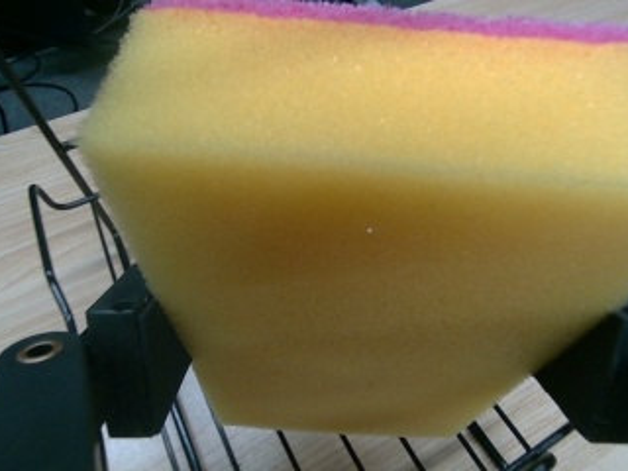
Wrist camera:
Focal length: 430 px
### As seen in the photo, which lies farther from the camera: point column 144, row 373 or point column 161, row 452?
point column 161, row 452

### What is the direct line distance between point column 495, row 297 and point column 77, row 261?
23.1 centimeters

### What distance separates point column 16, row 167 from the camera?
27.2 centimeters

### Which of these two is further from the camera: point column 407, row 71, point column 77, row 261?
point column 77, row 261

### Taking depth into account, what's the distance between point column 407, row 71 and point column 456, row 367?
5.0 centimeters

### How far is point column 456, row 367 from me, looking through this camera?
7.2 centimeters

